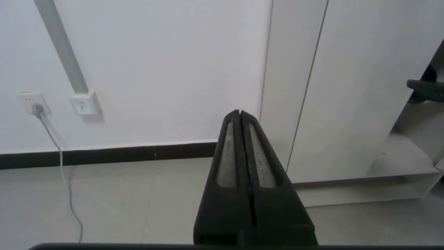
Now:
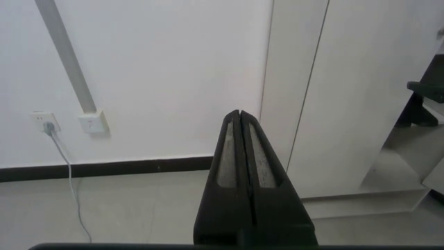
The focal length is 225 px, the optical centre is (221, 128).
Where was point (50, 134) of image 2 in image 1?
[40, 117]
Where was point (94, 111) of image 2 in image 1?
[86, 91]
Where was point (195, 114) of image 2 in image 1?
[193, 95]
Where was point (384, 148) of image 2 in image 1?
[392, 134]
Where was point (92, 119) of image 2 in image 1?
[84, 99]
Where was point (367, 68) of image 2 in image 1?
[382, 29]
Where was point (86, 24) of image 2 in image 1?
out of view
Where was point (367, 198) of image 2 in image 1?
[375, 185]
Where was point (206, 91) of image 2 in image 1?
[205, 70]
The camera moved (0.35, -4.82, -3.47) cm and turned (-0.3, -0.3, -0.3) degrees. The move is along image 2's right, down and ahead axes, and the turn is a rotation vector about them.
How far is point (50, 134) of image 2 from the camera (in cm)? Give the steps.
Same point in image 1: (40, 117)
Lens distortion: small
Corrected for the turn = (40, 117) rotated by (0.3, 0.3, 0.3) degrees = (42, 115)
Parallax in y = 115 - 134 = -19 px
Pixels from centre = 115 - 128 = -13 px
Depth = (focal length * move down - pixels from centre * move ahead) / parallax = (225 * (-4.82) - (-13) * (-3.47)) / (-19) = (-1084.5 - 45.11) / (-19) = -1129.61 / (-19) = 59.5 cm
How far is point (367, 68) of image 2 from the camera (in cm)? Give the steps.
Same point in image 1: (382, 29)
Lens distortion: small
Corrected for the turn = (382, 29) rotated by (0.3, 0.3, 0.3) degrees = (385, 28)
Parallax in y = 28 - 68 = -40 px
Pixels from centre = 28 - 128 = -100 px
Depth = (focal length * move down - pixels from centre * move ahead) / parallax = (225 * (-4.82) - (-100) * (-3.47)) / (-40) = (-1084.5 - 347) / (-40) = -1431.5 / (-40) = 35.8 cm
